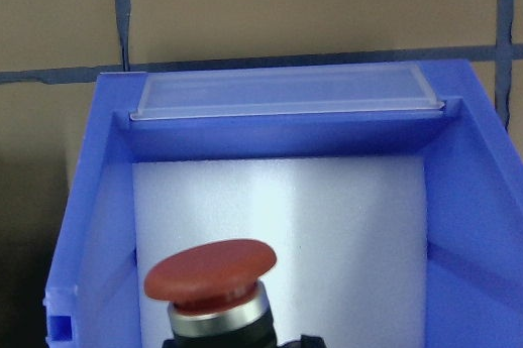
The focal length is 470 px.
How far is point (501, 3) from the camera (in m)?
0.289
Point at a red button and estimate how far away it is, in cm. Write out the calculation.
Position in the image: (210, 277)
Edge pixels: (144, 289), (271, 266)
Apparent span = sqrt((271 - 144)^2 + (289 - 266)^2) = 129 px
Real span: about 4.0 cm
Distance from the camera = focal length * real span / apparent span = 470 * 4.0 / 129 = 14.6 cm
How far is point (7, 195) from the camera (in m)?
0.318
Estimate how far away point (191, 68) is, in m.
0.303
